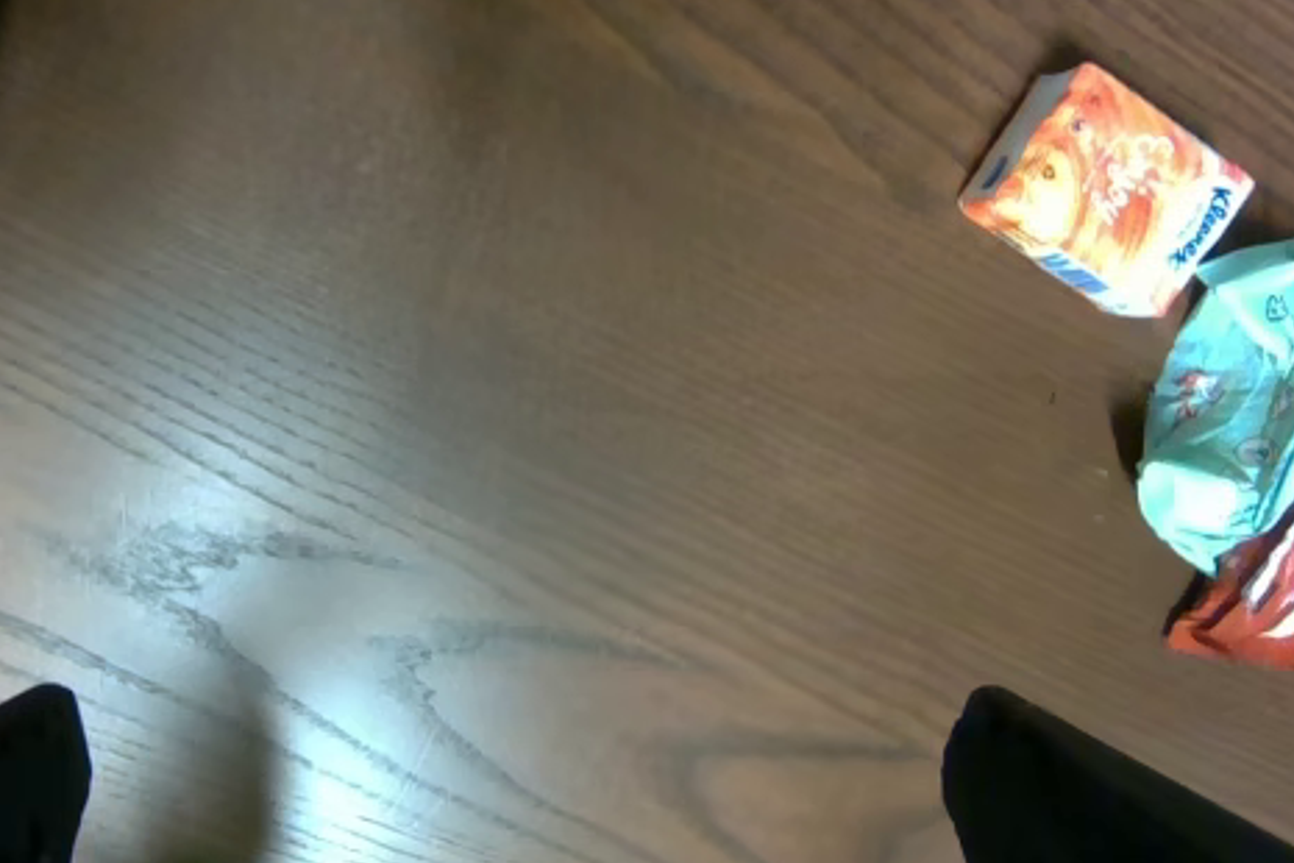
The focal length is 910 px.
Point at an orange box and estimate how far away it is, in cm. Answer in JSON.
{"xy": [1103, 190], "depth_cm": 28.6}
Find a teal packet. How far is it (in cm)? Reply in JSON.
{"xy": [1264, 368], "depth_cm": 30.3}
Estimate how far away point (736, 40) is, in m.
0.292
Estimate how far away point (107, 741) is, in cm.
32.3
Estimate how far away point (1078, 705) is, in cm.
36.1
